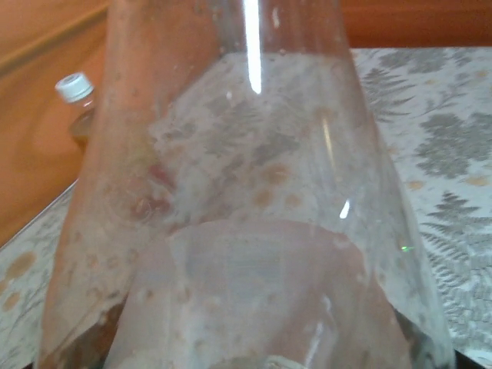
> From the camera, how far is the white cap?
Approximately 11.4 inches
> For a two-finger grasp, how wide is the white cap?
Approximately 1.2 inches
